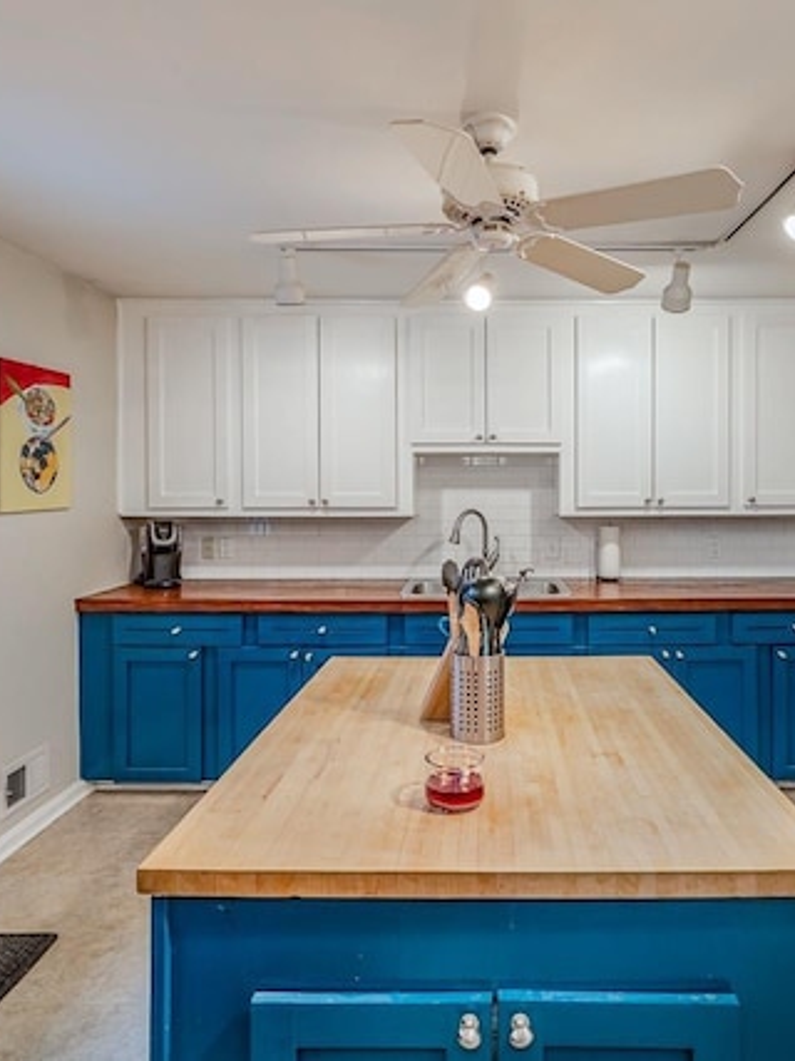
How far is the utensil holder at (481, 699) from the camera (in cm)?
167.9
